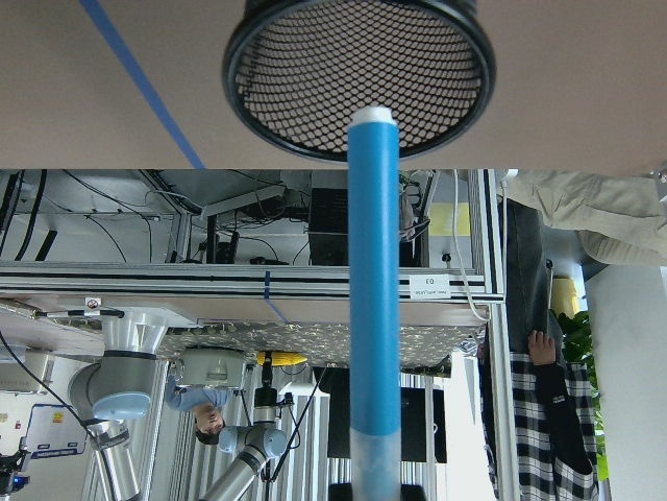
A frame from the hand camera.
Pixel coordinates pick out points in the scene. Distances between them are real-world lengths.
**What distance separates the spot at pixel [623, 149] from the spot at pixel [44, 292]? No need to be exact.**
around 1096 mm

**What's the camera depth reading for the spot at pixel [623, 149]? No need to be exact.**
around 360 mm

**the depth at the spot at pixel [494, 80]? No need to be exact.**
around 154 mm

**Estimate how far from the lens the spot at pixel [415, 308] is. No need to be exact.**
around 1039 mm

